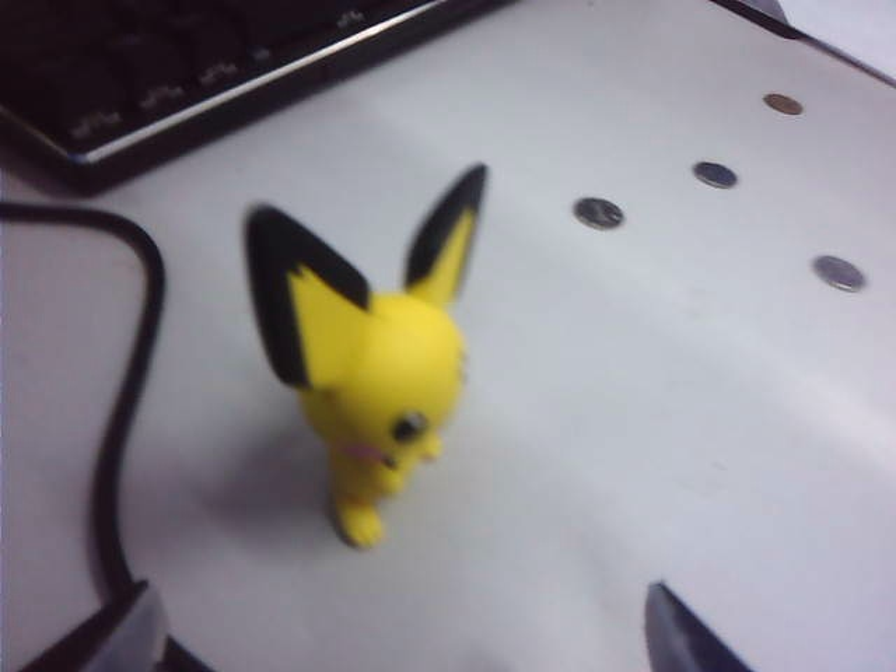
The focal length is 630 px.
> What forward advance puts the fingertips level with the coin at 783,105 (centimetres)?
Looks like 28.7 cm.
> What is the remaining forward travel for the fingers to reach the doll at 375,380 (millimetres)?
It's 22 mm.
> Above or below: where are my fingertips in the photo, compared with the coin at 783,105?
The fingertips appear below the coin at 783,105 in the photo.
